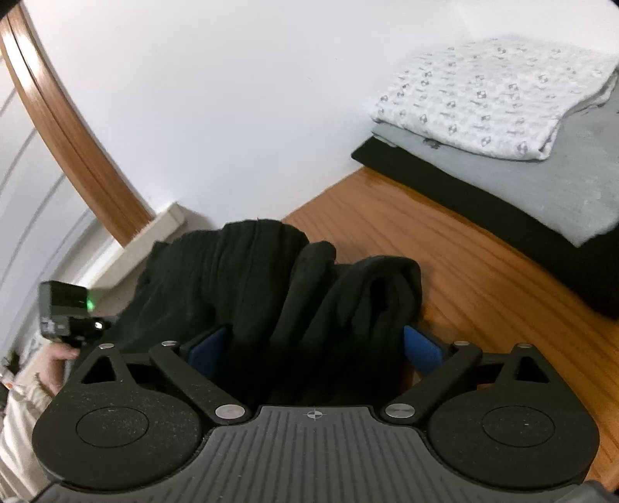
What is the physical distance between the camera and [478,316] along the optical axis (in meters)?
0.151

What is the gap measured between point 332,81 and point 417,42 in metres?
0.193

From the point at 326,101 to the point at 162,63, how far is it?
0.245m

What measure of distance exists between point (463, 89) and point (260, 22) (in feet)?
0.949

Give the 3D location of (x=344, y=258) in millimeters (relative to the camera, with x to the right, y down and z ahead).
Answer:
(28, -5, 267)

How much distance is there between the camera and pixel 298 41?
328mm

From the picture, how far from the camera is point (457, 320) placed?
15.8 centimetres

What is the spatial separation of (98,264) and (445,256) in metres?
0.523

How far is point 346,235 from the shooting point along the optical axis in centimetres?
29.4

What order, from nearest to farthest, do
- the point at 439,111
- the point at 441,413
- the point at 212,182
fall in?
the point at 441,413 → the point at 439,111 → the point at 212,182

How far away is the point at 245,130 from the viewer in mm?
357

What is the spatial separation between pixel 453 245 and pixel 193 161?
0.331 metres

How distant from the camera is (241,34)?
0.300 m

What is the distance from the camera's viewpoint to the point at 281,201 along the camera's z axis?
0.406m

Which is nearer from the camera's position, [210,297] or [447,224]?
[210,297]

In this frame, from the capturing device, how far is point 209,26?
280mm

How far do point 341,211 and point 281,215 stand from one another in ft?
0.348

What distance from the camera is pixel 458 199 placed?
22.5 centimetres

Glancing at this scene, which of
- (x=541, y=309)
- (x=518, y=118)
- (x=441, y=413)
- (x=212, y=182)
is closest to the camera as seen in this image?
(x=441, y=413)

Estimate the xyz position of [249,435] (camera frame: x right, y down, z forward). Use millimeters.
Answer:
(-13, 35, 50)

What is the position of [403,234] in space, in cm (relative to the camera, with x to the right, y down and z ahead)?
(7.9, -2.6, 24.7)

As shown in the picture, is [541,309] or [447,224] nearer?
[541,309]

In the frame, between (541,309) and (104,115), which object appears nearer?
(541,309)
